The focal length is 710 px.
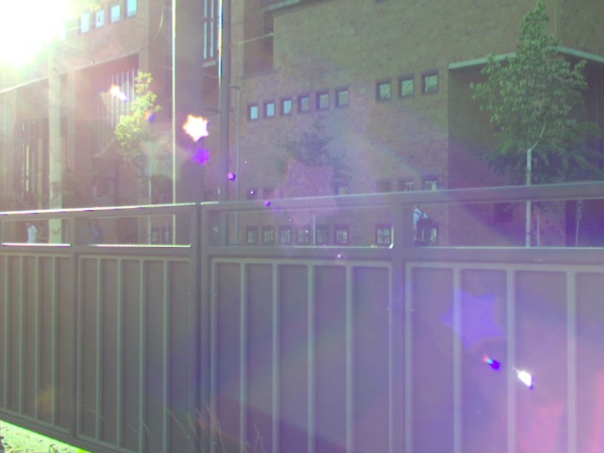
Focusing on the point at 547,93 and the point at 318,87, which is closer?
the point at 547,93

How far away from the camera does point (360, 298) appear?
13947 millimetres

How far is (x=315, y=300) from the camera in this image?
1467 centimetres

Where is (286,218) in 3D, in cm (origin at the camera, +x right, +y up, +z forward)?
(-78, 39, 3573)

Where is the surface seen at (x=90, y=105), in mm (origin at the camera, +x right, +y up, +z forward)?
(-14939, 8272, 50029)

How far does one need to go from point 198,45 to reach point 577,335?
9.13 metres

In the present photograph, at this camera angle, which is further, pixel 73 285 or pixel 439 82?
pixel 439 82

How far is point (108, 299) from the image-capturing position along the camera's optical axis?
16638 millimetres

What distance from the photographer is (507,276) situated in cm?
1505

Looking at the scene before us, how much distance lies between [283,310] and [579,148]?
15.7m

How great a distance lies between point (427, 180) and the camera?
1507 millimetres

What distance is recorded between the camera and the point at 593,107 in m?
30.3

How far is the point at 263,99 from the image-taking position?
36.9 meters

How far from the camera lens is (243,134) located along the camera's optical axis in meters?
37.9

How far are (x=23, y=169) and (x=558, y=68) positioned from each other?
146ft

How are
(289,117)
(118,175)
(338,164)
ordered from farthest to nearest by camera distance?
1. (118,175)
2. (289,117)
3. (338,164)

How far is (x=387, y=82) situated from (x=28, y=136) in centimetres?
2992

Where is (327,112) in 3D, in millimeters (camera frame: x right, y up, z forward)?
(1265, 5326, 34057)

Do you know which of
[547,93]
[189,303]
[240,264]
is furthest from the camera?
[240,264]

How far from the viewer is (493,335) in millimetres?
10209

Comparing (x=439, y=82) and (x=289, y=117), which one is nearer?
(x=439, y=82)

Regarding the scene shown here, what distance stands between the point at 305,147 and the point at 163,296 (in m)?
14.1

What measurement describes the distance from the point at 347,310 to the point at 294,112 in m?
22.9
